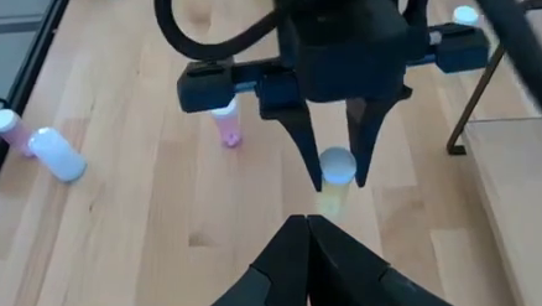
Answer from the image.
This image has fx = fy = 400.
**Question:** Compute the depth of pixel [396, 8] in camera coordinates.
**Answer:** 195 mm or so.

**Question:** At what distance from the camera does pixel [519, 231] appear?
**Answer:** It's roughly 341 mm from the lens.

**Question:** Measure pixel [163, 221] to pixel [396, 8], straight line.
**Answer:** About 310 mm.

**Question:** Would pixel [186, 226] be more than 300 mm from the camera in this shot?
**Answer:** Yes

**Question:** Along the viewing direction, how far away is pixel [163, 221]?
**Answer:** 414 mm or so.

